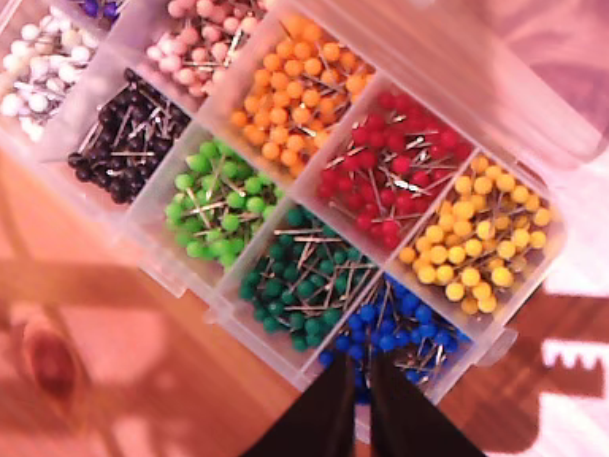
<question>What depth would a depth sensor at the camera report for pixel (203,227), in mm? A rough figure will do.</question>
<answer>~163 millimeters</answer>
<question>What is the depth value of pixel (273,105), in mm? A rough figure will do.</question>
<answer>~158 millimeters</answer>
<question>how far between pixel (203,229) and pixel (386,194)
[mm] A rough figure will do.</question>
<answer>~42 millimeters</answer>
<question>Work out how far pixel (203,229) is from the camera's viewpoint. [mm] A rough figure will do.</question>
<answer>~163 millimeters</answer>
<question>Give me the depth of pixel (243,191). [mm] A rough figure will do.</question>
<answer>~159 millimeters</answer>
